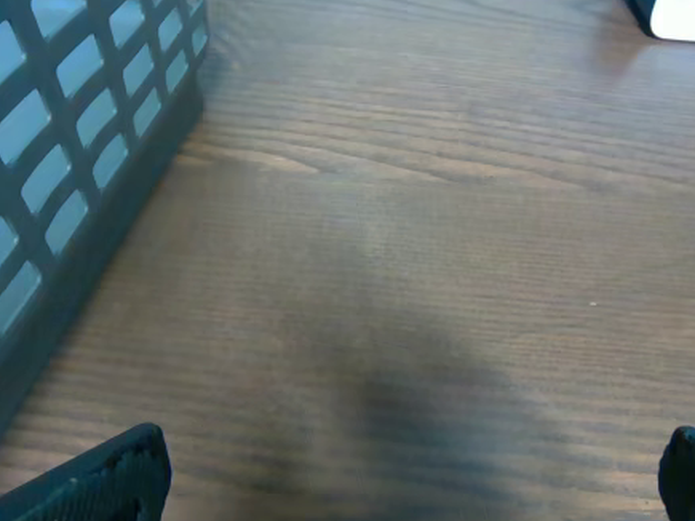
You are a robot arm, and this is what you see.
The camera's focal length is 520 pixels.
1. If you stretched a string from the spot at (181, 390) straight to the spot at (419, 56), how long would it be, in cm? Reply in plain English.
Going straight from the spot at (181, 390) to the spot at (419, 56) covers 28.7 centimetres.
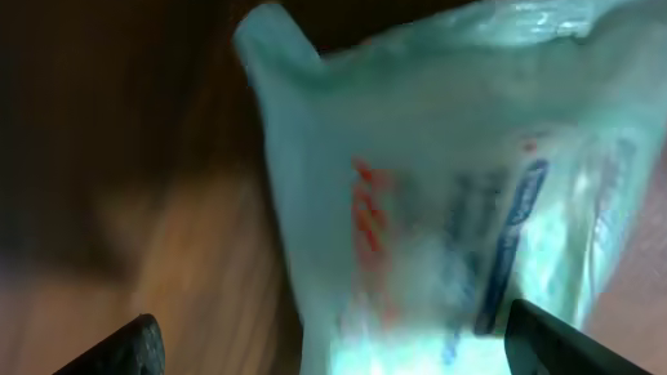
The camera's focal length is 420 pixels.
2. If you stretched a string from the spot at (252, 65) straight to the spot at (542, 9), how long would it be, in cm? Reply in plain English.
Going straight from the spot at (252, 65) to the spot at (542, 9) covers 5.7 centimetres.
